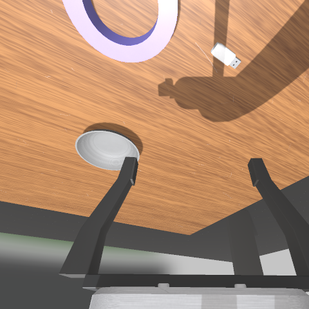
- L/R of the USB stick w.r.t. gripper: right
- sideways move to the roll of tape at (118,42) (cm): left 8.3
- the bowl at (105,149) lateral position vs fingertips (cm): left 16.5
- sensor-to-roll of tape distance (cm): 22.5
